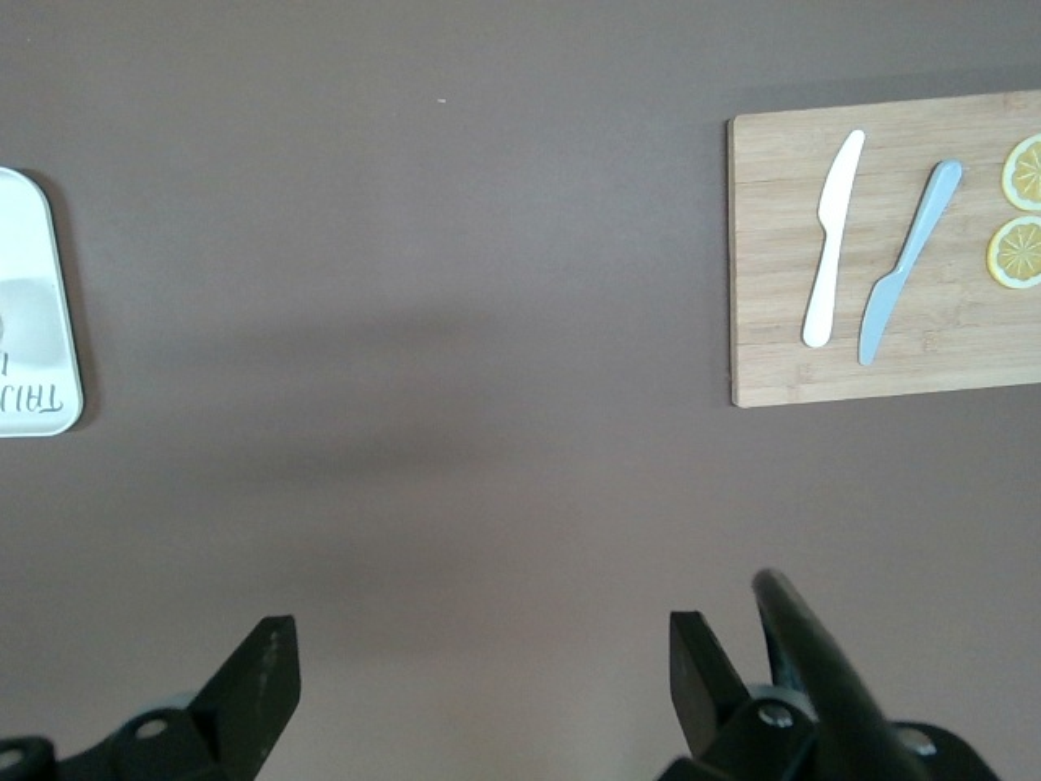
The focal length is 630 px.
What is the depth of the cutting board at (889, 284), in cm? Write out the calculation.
Real size ≈ 23.7 cm
Edges: (875, 105), (899, 392)
Size in pixels = √((899 - 875)² + (392 - 105)²) = 288 px
Depth = focal length · real size / size in pixels = 630 · 23.7 / 288 = 51.8 cm
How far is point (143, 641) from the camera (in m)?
0.592
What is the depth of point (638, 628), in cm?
59.8
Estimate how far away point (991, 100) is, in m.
0.495
